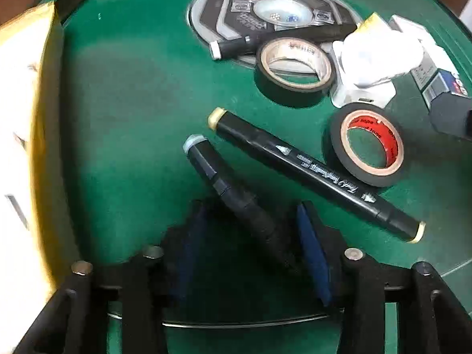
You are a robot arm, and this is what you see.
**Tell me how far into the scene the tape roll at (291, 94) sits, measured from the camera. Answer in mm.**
155 millimeters

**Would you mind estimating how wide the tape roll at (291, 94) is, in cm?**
5.5 centimeters

